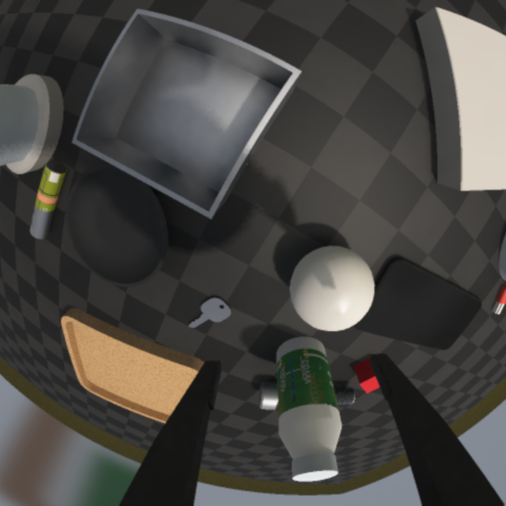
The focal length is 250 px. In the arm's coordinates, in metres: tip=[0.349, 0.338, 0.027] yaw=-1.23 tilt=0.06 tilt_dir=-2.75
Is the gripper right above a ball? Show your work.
Ball: at (332, 288)
Where the gripper would land: (285, 263)
Error right in the picture ≈ 0.023 m
Error up in the picture ≈ 0.009 m (measured parallel to the ground, though from here the point appears below the landing spot)
Picture right, in the arm's axes = (cos(yaw), sin(yaw)) = (cos(-1.23), sin(-1.23)) = (0.334, -0.942)
Picture up, in the arm's axes = (-sin(yaw), cos(yaw)) = (0.942, 0.334)
Move = error right · picture right + error up · picture up = 0.023 · (0.334, -0.942) + 0.009 · (0.942, 0.334) = (0.016, -0.019) m
New position = tip + move = (0.349, 0.338) + (0.016, -0.019) = (0.365, 0.319) m
Length of the move = √(0.016² + (-0.019)²) = 0.025 m
Lined up (within 0.02 m)? 0.025 ≥ 0.02, so no
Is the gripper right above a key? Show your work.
Key: at (212, 311)
Where the gripper would land: (285, 263)
Error right in the picture ≈ -0.060 m
Error up in the picture ≈ -0.043 m
Picture right, in the arm's axes = (cos(yaw), sin(yaw)) = (cos(-1.23), sin(-1.23)) = (0.334, -0.942)
Picture up, in the arm's axes = (-sin(yaw), cos(yaw)) = (0.942, 0.334)
Move = error right · picture right + error up · picture up = -0.060 · (0.334, -0.942) + (-0.043) · (0.942, 0.334) = (-0.061, 0.042) m
New position = tip + move = (0.349, 0.338) + (-0.061, 0.042) = (0.288, 0.380) m
Length of the move = √((-0.061)² + 0.042²) = 0.074 m
Lined up (within 0.02 m)? 0.074 ≥ 0.02, so no
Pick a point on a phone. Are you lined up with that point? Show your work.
Phone: at (417, 307)
Where the gripper would land: (285, 263)
Error right in the picture ≈ 0.122 m
Error up in the picture ≈ -0.045 m
Picture right, in the arm's axes = (cos(yaw), sin(yaw)) = (cos(-1.23), sin(-1.23)) = (0.334, -0.942)
Picture up, in the arm's axes = (-sin(yaw), cos(yaw)) = (0.942, 0.334)
Move = error right · picture right + error up · picture up = 0.122 · (0.334, -0.942) + (-0.045) · (0.942, 0.334) = (-0.002, -0.130) m
New position = tip + move = (0.349, 0.338) + (-0.002, -0.130) = (0.347, 0.208) m
Length of the move = √((-0.002)² + (-0.130)²) = 0.130 m
Lined up (within 0.02 m)? 0.130 ≥ 0.02, so no
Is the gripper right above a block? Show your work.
Block: at (366, 375)
Where the gripper would land: (285, 263)
Error right in the picture ≈ 0.083 m
Error up in the picture ≈ -0.120 m
Picture right, in the arm's axes = (cos(yaw), sin(yaw)) = (cos(-1.23), sin(-1.23)) = (0.334, -0.942)
Picture up, in the arm's axes = (-sin(yaw), cos(yaw)) = (0.942, 0.334)
Move = error right · picture right + error up · picture up = 0.083 · (0.334, -0.942) + (-0.120) · (0.942, 0.334) = (-0.085, -0.118) m
New position = tip + move = (0.349, 0.338) + (-0.085, -0.118) = (0.264, 0.220) m
Length of the move = √((-0.085)² + (-0.118)²) = 0.145 m
Lined up (within 0.02 m)? 0.145 ≥ 0.02, so no
